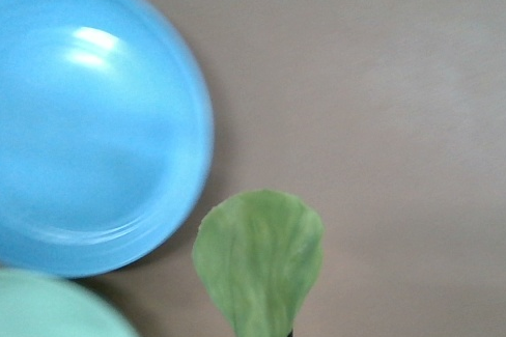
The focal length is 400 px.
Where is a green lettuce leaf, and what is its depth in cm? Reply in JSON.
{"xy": [258, 242], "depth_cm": 12.7}
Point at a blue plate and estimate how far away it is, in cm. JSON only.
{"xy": [90, 124], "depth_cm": 27.5}
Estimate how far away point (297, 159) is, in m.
0.294
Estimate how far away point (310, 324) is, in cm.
32.1
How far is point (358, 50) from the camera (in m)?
0.281
